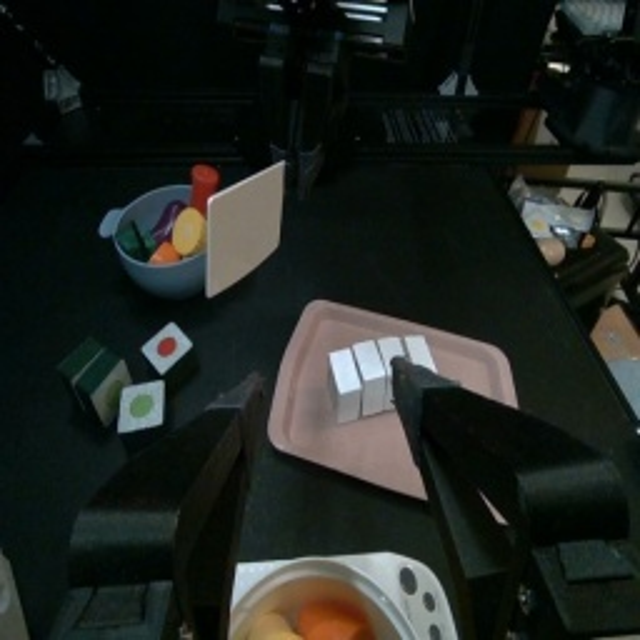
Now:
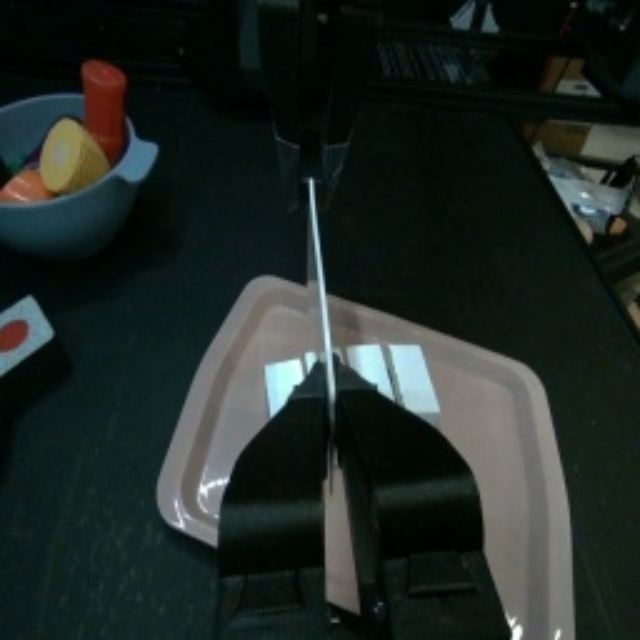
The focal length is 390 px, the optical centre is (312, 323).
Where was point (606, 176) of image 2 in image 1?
[579, 198]
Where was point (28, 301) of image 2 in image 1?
[171, 325]
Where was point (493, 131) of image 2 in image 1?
[476, 177]
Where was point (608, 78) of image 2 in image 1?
[564, 130]
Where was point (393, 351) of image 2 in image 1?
[407, 342]
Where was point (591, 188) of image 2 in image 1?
[565, 211]
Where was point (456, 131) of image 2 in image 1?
[447, 180]
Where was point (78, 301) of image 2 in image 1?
[195, 325]
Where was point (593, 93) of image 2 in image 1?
[554, 141]
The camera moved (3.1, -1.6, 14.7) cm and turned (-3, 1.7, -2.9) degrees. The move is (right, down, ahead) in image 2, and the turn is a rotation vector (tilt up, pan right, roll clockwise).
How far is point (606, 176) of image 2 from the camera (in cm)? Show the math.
Match in image 1: (579, 198)
Lens distortion: small, but non-square pixels can throw off triangulation
Estimated depth ≈ 68.0 cm
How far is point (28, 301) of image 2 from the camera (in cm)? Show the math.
Match in image 1: (171, 325)
Lens distortion: small
With the camera's turn undone = (171, 325) rotated by (3, -1.7, 2.9) degrees = (158, 297)
Shift in x = 158 - 28 = 130 px
Pixels from centre = 158 - 312 = -154 px
Depth = (focal length × move right - pixels from centre × move ahead) / shift = (390 × 3.1 - (-154) × 14.7) / 130 = (1209 - (-2263.8)) / 130 = 3472.8 / 130 = 26.7 cm
